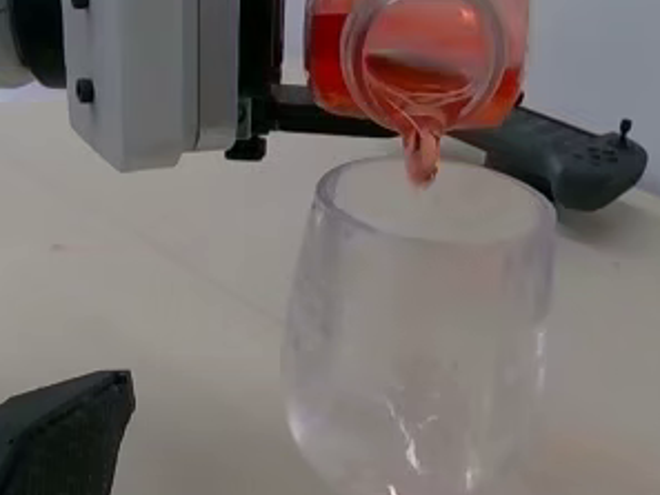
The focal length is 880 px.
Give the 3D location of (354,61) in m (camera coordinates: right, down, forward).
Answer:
(0.006, -0.045, 0.215)

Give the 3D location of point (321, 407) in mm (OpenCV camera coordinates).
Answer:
(-2, 39, 211)

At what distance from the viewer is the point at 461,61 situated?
0.691 feet

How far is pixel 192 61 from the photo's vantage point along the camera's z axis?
189 millimetres

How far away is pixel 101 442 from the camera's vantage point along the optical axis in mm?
92

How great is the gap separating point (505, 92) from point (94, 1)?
3.82 inches

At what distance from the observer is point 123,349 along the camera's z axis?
1.436 ft

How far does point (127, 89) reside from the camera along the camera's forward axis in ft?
0.613

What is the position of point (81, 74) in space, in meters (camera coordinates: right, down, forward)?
(-0.055, -0.038, 0.199)

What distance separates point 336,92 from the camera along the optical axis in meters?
0.223

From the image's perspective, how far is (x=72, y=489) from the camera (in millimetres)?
82

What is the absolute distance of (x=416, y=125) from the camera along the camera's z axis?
21.7 centimetres

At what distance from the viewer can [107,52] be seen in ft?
0.616
